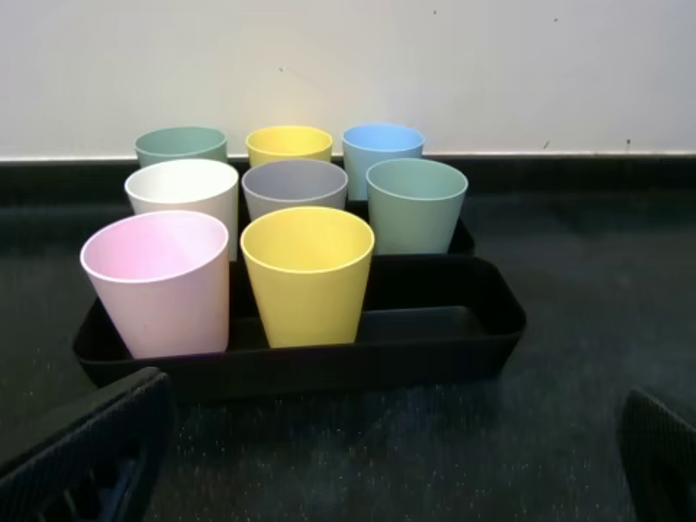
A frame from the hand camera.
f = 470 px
Which is further off, the point at (638, 184) or the point at (685, 245)? Answer: the point at (638, 184)
Which is further off, the point at (474, 157) or the point at (416, 263)? Answer: the point at (474, 157)
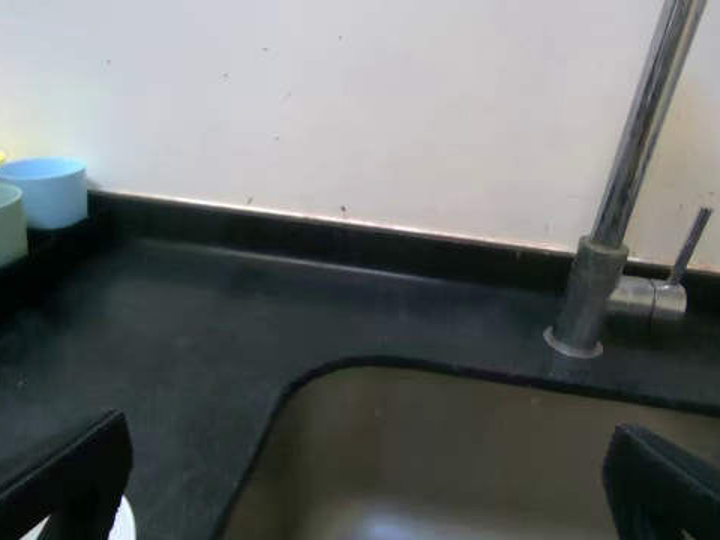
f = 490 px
Which is further off, the point at (653, 95) or the point at (335, 143)? Answer: the point at (335, 143)
Which is further off, the point at (83, 402) or the point at (573, 338)? Answer: the point at (573, 338)
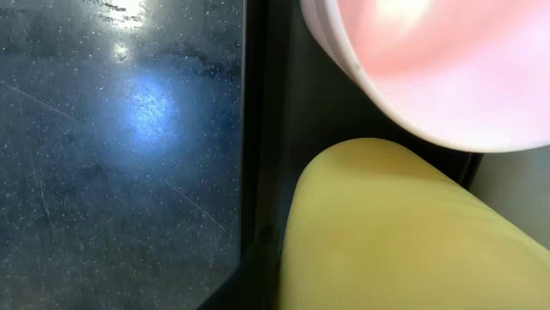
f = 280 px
Which is further off, the point at (32, 139) or the point at (98, 293)? Answer: the point at (98, 293)
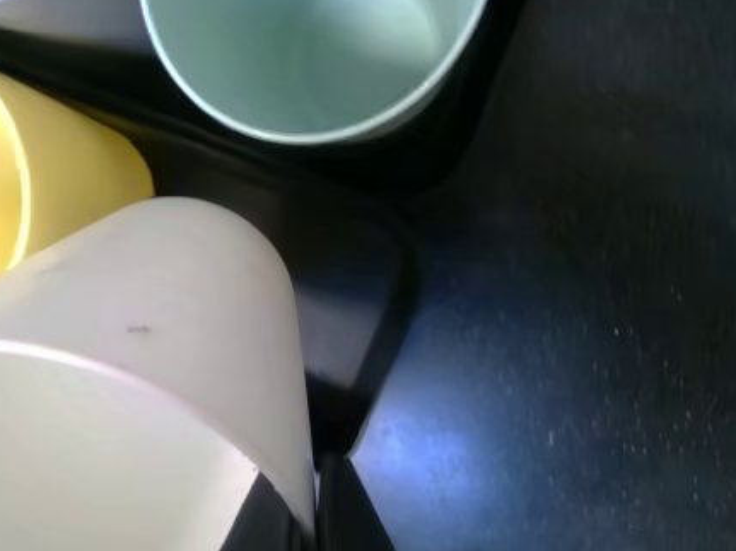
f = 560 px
Which is further off, the point at (106, 514) or the point at (436, 301)? Answer: the point at (436, 301)
